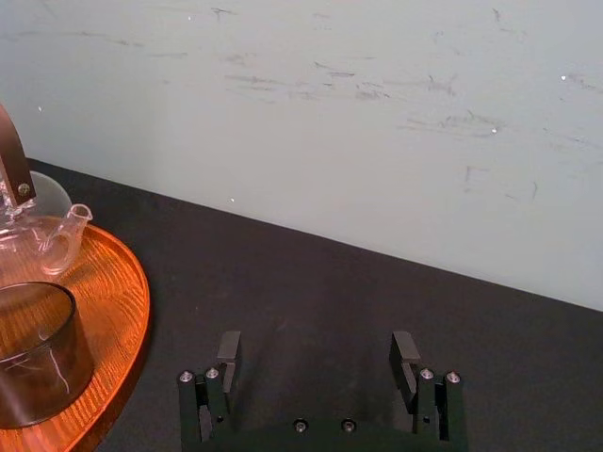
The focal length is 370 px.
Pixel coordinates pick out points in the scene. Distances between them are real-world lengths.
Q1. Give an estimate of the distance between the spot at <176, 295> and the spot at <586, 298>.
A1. 41.6 centimeters

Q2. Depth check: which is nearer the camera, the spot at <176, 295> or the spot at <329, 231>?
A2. the spot at <176, 295>

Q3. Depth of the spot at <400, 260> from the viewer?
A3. 42.1 centimeters

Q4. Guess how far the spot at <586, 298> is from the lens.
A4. 38.5 centimeters

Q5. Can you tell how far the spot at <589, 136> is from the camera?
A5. 31.5 centimeters

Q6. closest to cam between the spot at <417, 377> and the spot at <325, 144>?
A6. the spot at <417, 377>

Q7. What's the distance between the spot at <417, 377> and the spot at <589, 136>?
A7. 29.4 centimeters

